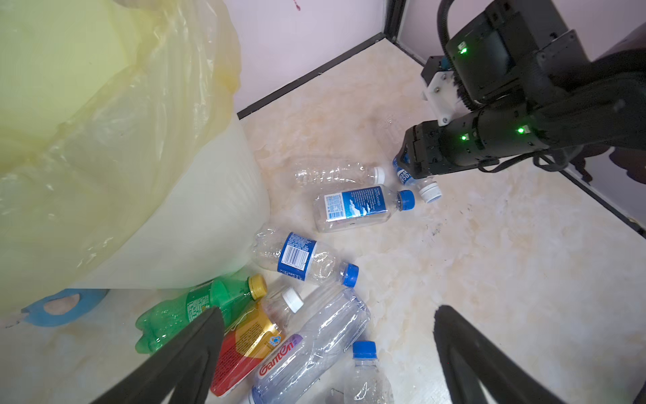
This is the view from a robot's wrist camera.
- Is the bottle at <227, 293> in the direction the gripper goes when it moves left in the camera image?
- Yes
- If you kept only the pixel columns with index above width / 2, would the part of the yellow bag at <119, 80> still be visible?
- No
